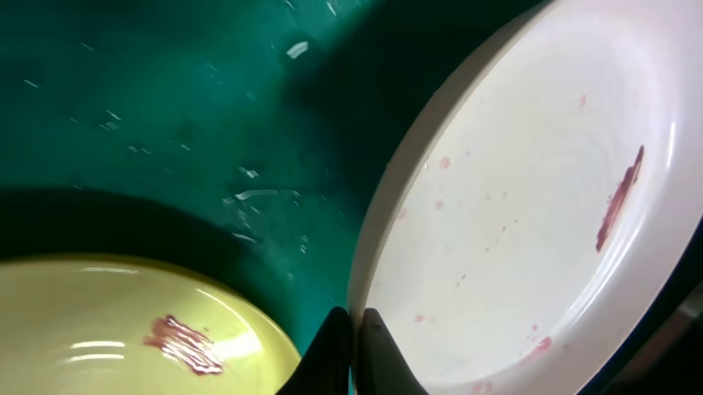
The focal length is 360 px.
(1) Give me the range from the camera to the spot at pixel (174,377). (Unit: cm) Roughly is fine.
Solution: approx. 16 cm
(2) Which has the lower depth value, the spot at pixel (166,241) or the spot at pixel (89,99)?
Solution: the spot at pixel (89,99)
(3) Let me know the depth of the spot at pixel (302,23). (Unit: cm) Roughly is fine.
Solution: approx. 12 cm
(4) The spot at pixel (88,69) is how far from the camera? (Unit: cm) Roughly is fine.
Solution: approx. 10 cm
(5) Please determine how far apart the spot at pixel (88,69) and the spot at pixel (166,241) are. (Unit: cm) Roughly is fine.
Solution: approx. 6 cm
